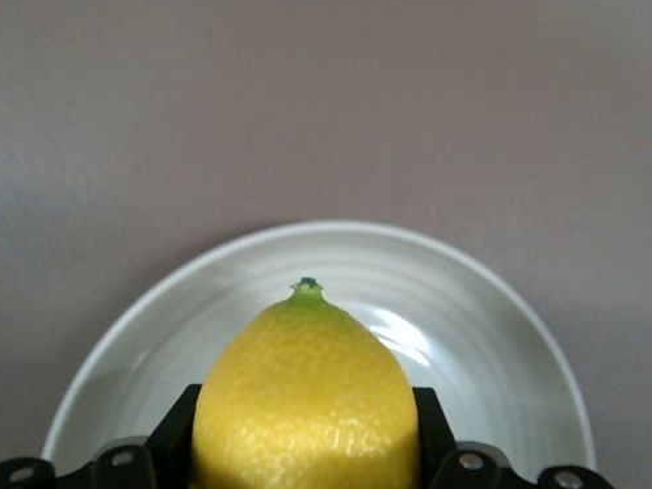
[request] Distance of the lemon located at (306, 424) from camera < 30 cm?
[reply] yes
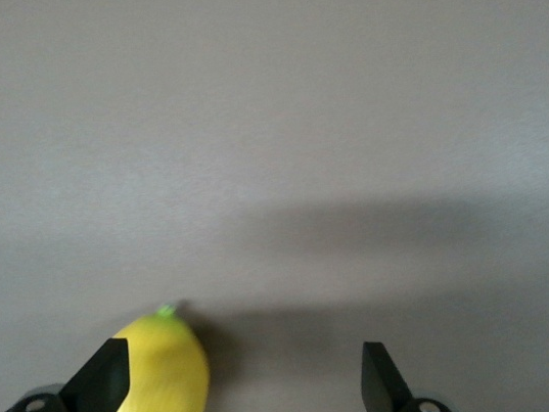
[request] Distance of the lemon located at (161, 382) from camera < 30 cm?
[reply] yes
